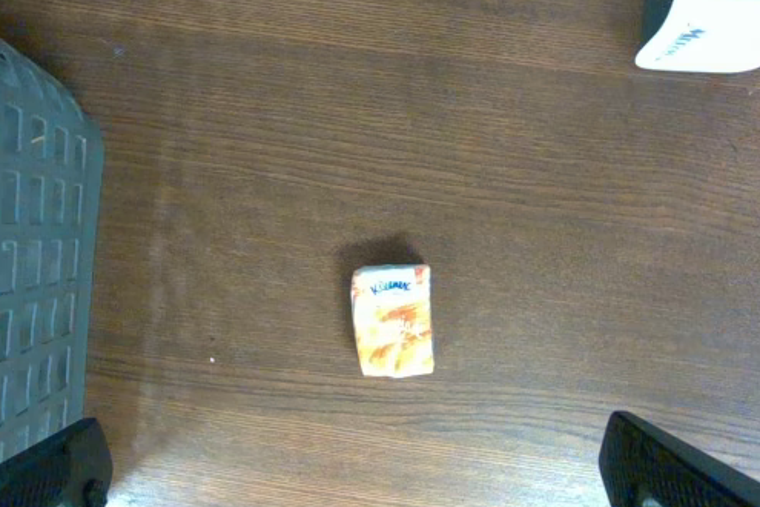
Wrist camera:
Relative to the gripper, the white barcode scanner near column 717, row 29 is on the right.
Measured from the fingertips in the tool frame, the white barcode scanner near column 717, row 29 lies 8.7 inches to the right, 2.7 inches up and 10.5 inches forward.
